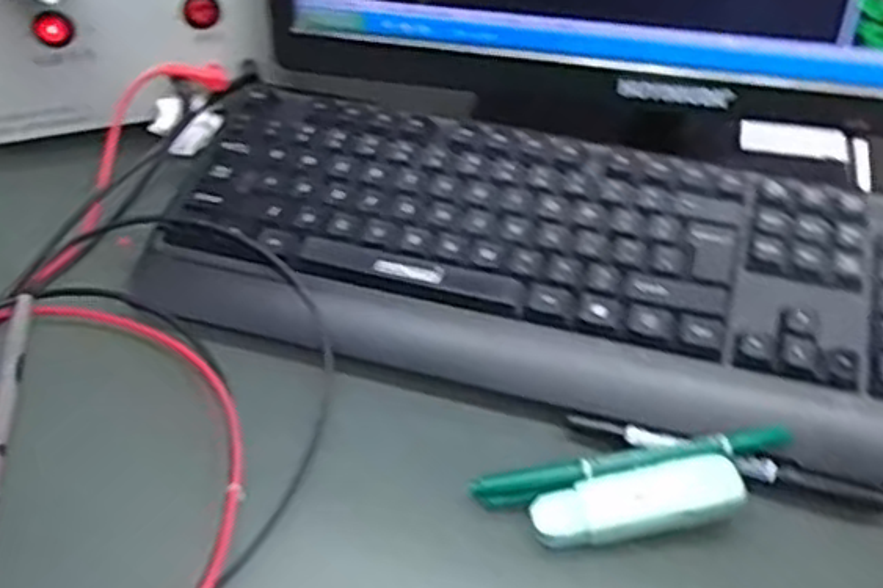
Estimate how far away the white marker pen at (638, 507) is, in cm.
40.6
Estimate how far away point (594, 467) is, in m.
0.41
